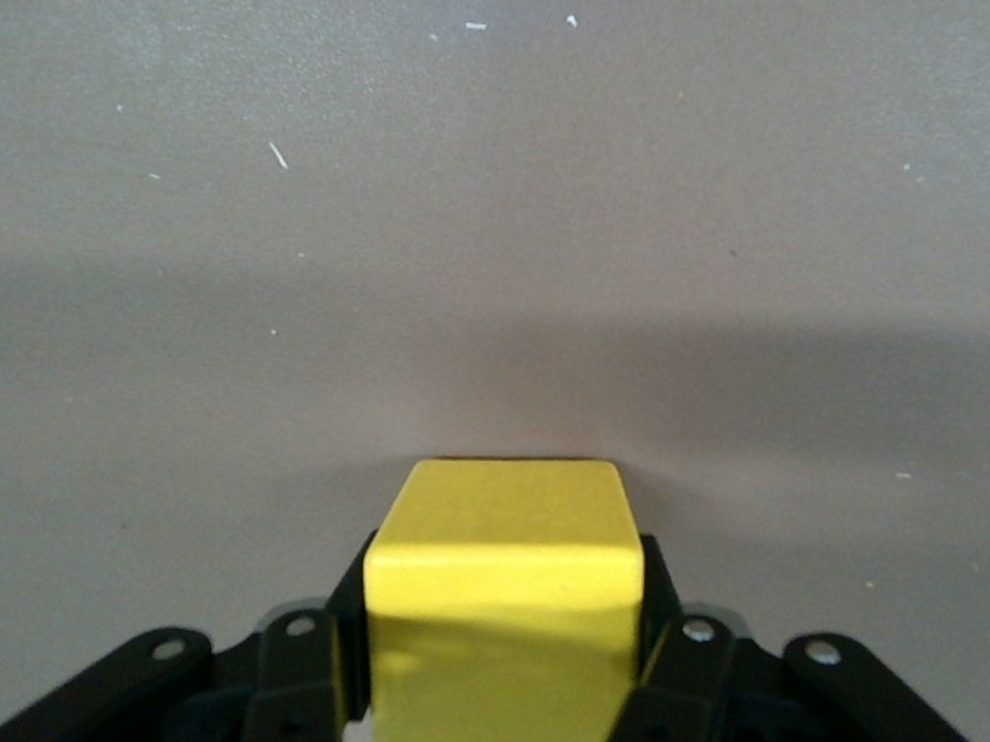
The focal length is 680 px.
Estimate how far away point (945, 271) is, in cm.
15.8
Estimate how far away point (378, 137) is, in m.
0.154
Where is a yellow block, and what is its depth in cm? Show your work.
Position in the image: (507, 563)
Opposite edges: (367, 600), (641, 600)
Span in pixels = 641 - 367 = 274 px
Actual span: about 4.9 cm
Depth = focal length * actual span / span in pixels = 680 * 4.9 / 274 = 12.2 cm
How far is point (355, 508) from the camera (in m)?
0.172
